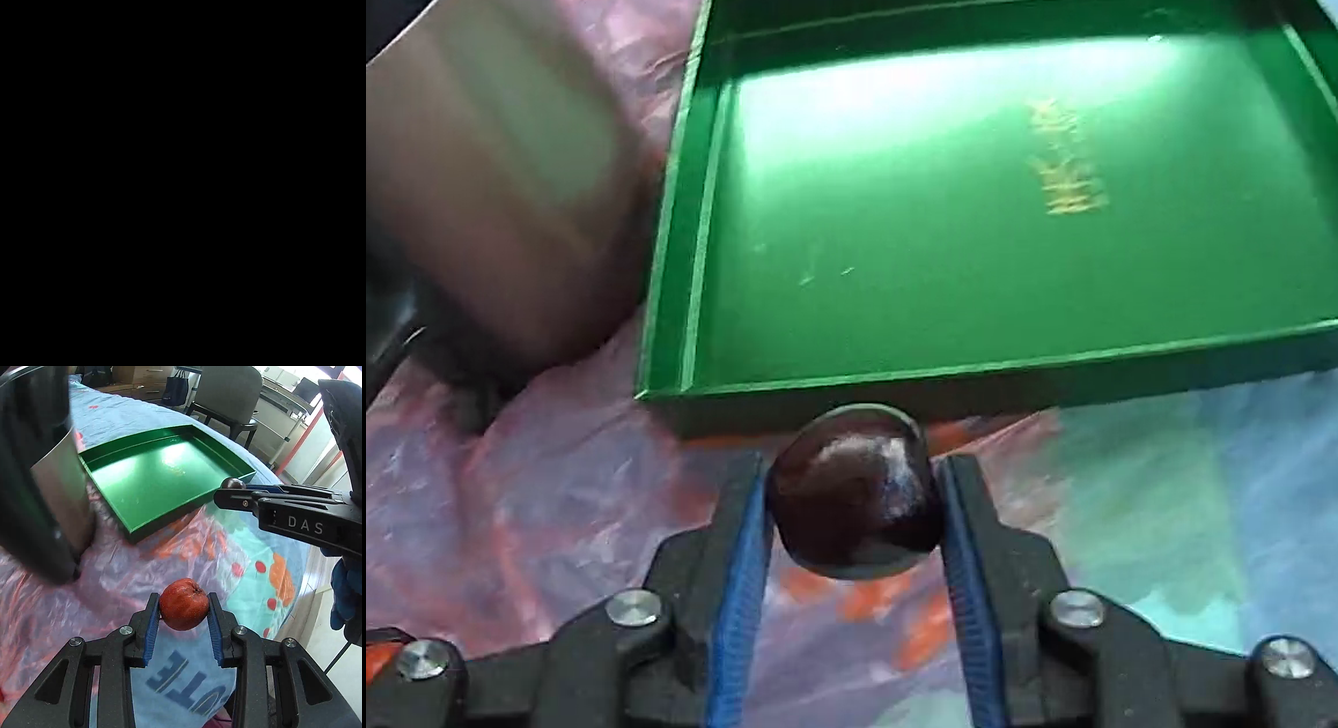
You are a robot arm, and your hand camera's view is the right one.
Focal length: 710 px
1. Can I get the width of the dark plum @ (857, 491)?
2.6 cm
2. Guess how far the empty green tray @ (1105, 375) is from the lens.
20.1 cm
